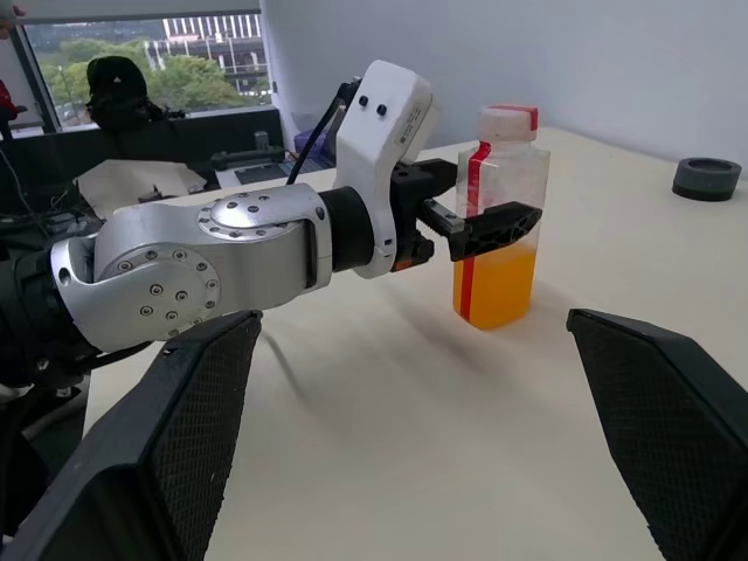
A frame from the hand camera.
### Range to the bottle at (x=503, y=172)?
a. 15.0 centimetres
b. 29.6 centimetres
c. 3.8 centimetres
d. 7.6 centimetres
b.

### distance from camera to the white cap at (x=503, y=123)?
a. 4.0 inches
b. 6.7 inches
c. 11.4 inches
c.

